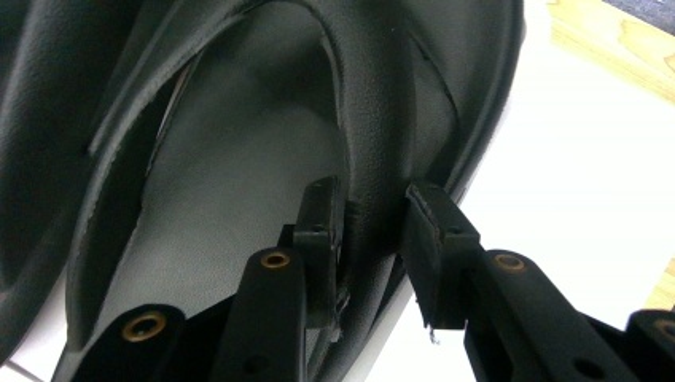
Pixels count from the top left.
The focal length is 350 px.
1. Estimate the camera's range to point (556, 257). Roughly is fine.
About 0.31 meters from the camera.
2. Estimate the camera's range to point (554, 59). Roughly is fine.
About 0.31 meters from the camera.
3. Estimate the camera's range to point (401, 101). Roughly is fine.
About 0.10 meters from the camera.
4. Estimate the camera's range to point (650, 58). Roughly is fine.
About 0.32 meters from the camera.
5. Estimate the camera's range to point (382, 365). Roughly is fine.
About 0.32 meters from the camera.
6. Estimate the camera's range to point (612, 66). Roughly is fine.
About 0.31 meters from the camera.
